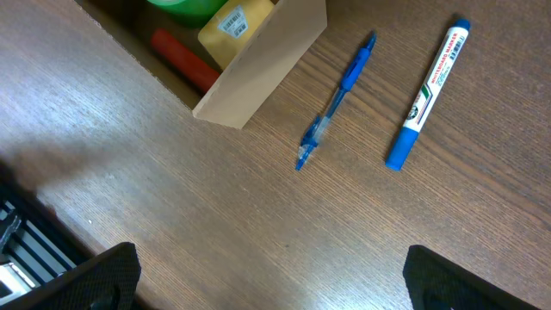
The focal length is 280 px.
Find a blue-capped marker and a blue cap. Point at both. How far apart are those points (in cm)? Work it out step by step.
Blue-capped marker: at (458, 33), depth ≈ 23.4 cm
Blue cap: at (408, 134), depth ≈ 24.5 cm
Offset in the image plane ≈ 9.3 cm
Depth offset = 24.5 - 23.4 = 1.1 cm
Straight-line distance = sqrt(offset in the image plane^2 + depth offset^2) = sqrt(9.3^2 + 1.1^2) = 9.4 cm
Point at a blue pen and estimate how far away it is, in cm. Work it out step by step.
Pixel: (312, 137)
Opposite edges: (296, 165), (375, 33)
Span in pixels = sqrt((375 - 296)^2 + (165 - 33)^2) = 154 px
True span ≈ 14.3 cm
Distance from the camera = focal length * true span / span in pixels = 280 * 14.3 / 154 = 26.0 cm
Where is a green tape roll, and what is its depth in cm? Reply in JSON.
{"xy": [192, 12], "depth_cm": 26.9}
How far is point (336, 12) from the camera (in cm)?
27.1
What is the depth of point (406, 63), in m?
0.257
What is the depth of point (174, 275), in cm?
31.3
